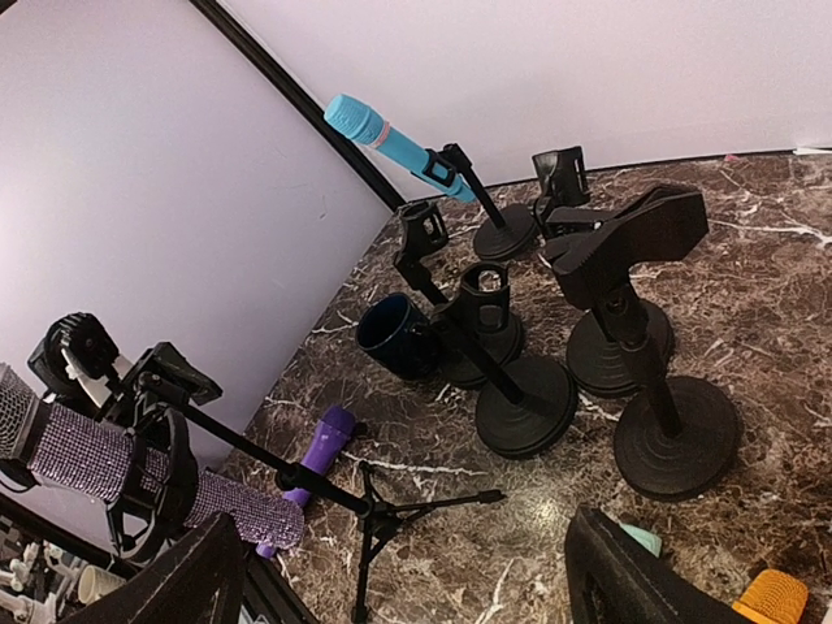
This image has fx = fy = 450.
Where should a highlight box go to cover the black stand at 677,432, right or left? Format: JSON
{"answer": "right"}

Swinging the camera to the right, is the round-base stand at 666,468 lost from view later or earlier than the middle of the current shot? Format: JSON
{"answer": "later"}

